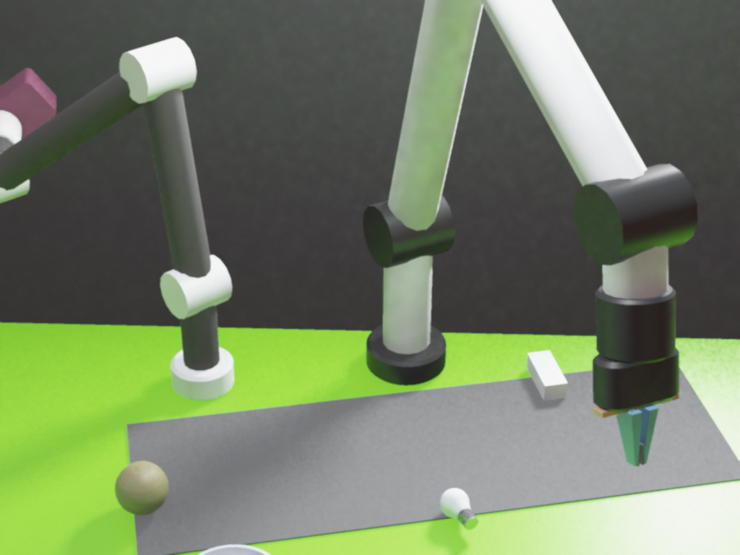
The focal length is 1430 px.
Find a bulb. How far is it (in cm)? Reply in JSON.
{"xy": [458, 508], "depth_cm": 149.2}
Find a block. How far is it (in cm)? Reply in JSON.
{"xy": [546, 375], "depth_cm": 169.2}
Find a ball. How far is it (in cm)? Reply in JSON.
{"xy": [141, 488], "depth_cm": 148.2}
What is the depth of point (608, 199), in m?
1.228
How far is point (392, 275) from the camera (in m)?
1.658
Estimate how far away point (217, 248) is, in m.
2.074
